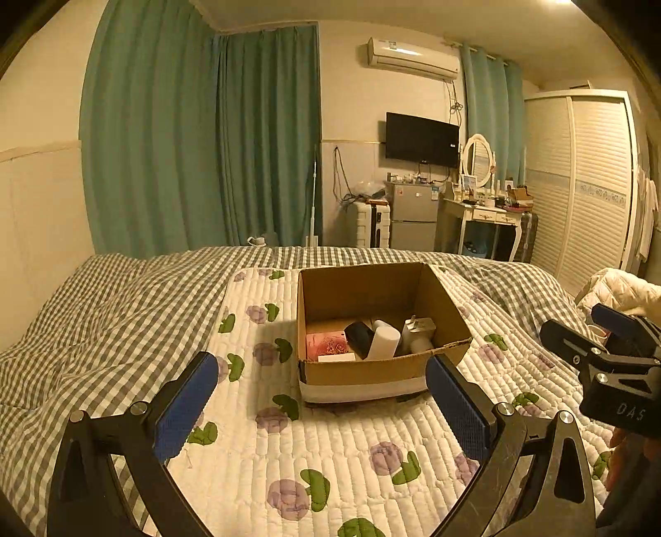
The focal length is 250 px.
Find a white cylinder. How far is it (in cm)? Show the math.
Pixel: (384, 341)
Edge pixels: (372, 340), (397, 346)
Size in pixels = sqrt((397 - 372)**2 + (346 - 340)**2) = 26 px
Actual size ~ 3.1 cm
Depth = focal length * actual size / size in pixels = 250 * 3.1 / 26 = 29.8 cm
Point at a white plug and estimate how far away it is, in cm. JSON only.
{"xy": [419, 329], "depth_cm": 36.5}
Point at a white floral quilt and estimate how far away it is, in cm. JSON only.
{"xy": [331, 455], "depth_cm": 24.1}
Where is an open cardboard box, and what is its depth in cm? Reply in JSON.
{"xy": [364, 374], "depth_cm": 26.6}
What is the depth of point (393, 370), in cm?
26.8
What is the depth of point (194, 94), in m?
1.313
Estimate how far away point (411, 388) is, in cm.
29.8
